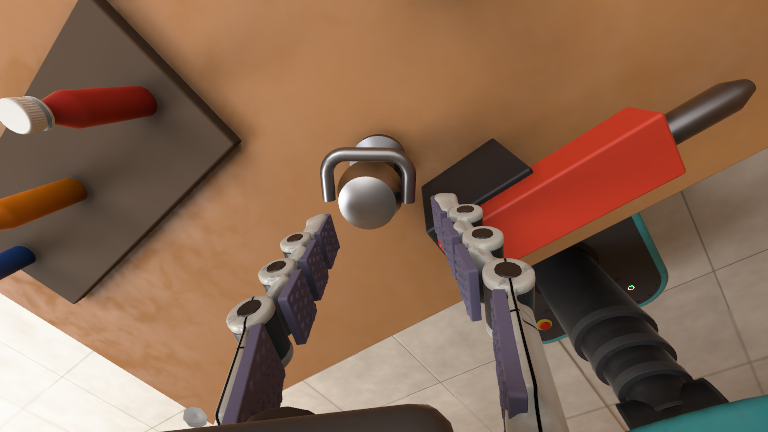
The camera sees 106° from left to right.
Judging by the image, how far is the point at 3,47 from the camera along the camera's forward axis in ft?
0.745

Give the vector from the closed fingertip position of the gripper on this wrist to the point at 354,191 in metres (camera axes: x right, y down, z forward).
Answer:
(-0.016, -0.025, 0.016)

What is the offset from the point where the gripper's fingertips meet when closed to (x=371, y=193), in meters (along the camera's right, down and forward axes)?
(-0.007, -0.024, 0.015)

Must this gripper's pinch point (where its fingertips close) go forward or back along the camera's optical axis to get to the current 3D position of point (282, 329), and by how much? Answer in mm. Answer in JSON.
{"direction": "back", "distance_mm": 49}

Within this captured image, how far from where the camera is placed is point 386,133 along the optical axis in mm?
236

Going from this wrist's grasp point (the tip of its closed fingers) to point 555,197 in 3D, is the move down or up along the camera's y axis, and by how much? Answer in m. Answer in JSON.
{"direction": "up", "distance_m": 0.020}

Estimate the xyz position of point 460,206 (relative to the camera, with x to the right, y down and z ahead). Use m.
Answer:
(0.036, -0.004, 0.135)

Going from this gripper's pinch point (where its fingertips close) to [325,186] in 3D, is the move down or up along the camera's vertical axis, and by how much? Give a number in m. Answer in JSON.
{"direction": "up", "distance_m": 0.028}

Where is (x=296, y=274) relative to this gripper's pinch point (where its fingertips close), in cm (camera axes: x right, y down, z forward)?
(-3.3, 1.1, -3.8)

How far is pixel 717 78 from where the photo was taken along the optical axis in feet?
0.665

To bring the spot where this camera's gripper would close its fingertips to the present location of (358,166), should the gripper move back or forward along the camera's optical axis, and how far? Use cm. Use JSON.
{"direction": "forward", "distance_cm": 2.6}

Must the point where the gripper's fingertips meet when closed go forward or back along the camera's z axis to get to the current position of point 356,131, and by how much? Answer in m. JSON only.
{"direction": "forward", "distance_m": 0.087}

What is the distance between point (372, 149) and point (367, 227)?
0.154ft

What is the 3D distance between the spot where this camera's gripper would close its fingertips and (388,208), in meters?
0.025

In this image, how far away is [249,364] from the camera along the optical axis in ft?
0.248

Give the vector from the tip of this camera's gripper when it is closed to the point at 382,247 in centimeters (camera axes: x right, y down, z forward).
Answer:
(-0.1, 2.0, 13.6)

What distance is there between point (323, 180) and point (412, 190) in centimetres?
5.2

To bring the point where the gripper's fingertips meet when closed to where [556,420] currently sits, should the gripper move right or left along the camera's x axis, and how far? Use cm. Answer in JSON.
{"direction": "right", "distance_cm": 3.4}

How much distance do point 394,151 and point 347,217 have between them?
0.158 feet

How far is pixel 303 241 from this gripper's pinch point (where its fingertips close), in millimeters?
39
